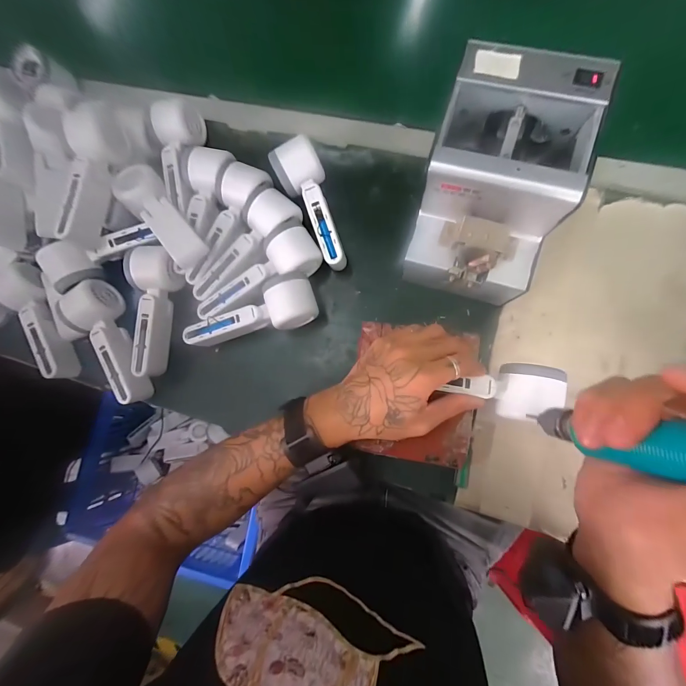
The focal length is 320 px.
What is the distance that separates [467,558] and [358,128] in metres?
0.622

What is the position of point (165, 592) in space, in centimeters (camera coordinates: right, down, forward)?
(-15.5, 21.8, 28.3)

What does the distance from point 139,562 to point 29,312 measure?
1.098ft

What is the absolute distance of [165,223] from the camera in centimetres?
37.4

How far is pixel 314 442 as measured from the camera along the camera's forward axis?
0.988ft

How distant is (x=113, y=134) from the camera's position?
403mm

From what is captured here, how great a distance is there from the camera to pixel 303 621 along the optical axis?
0.258m

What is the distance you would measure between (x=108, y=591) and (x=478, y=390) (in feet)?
1.136

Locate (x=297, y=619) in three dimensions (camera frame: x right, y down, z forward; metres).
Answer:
(-0.036, 0.221, 0.259)

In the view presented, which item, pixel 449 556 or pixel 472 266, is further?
pixel 449 556

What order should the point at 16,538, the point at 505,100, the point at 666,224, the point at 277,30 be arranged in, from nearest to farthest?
the point at 505,100, the point at 666,224, the point at 16,538, the point at 277,30

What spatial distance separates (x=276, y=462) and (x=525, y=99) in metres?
0.386

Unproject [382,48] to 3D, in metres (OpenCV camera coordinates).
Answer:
(0.150, -1.129, 1.243)

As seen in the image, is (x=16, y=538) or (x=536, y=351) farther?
(x=16, y=538)

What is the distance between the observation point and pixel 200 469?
317mm

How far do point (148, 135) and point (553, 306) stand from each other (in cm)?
54.3

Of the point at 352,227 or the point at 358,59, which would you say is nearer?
the point at 352,227

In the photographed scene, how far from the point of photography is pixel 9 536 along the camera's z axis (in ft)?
2.099

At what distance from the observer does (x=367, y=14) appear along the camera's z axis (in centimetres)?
115.6

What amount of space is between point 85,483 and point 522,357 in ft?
3.095

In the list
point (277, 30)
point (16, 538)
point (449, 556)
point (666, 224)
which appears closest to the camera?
point (666, 224)

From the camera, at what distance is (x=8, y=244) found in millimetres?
392

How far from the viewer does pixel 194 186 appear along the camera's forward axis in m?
0.409
